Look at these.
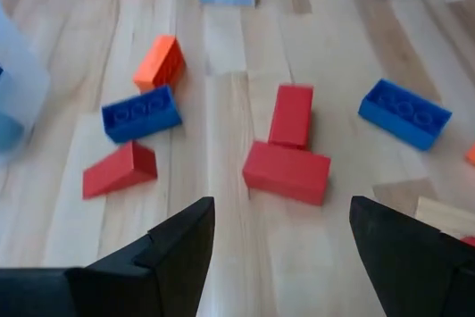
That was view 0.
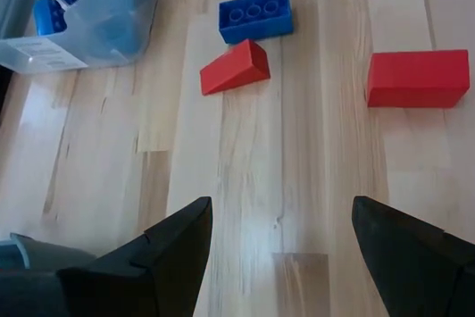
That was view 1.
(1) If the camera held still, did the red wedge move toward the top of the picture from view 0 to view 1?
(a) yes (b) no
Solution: a
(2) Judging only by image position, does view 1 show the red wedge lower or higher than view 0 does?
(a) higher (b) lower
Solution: a
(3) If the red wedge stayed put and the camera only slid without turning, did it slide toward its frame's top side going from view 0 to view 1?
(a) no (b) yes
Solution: a
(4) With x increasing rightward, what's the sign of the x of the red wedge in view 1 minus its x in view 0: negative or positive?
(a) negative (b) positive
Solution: b
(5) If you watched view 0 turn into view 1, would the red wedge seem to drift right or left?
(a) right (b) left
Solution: a
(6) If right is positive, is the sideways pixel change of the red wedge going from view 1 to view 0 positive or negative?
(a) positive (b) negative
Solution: b
